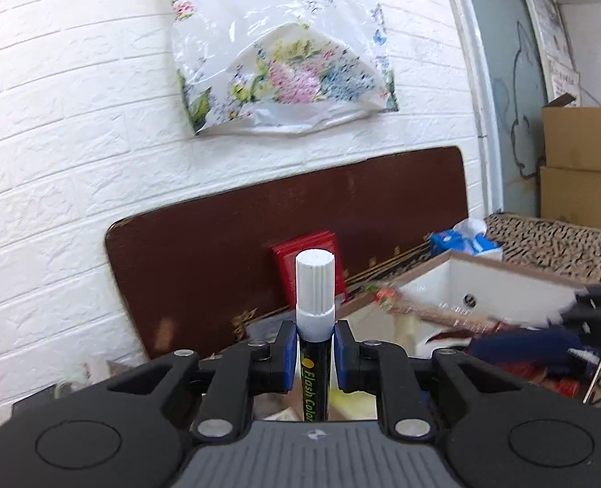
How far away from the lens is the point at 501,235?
26.70 inches

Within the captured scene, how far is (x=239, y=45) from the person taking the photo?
15.72 inches

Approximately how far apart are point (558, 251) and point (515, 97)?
0.786 meters

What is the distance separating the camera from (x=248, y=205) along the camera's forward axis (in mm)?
486

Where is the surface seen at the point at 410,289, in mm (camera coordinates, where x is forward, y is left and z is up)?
(380, -129, -53)

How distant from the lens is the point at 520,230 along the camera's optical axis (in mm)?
684

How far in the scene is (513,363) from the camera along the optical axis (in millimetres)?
133

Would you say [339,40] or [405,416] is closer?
[405,416]

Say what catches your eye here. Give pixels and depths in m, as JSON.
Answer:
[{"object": "white-capped marker", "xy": [315, 301], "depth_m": 0.130}]

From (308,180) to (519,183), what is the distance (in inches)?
37.97

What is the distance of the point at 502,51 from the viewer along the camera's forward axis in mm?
947

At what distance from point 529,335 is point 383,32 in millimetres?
638

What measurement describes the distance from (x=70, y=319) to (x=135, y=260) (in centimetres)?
13.0

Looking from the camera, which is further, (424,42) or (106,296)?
(424,42)

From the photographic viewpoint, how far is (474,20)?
782mm

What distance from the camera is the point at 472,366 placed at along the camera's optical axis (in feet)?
0.263

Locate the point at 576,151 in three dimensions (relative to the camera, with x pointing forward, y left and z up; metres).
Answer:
(0.984, -1.101, 0.384)
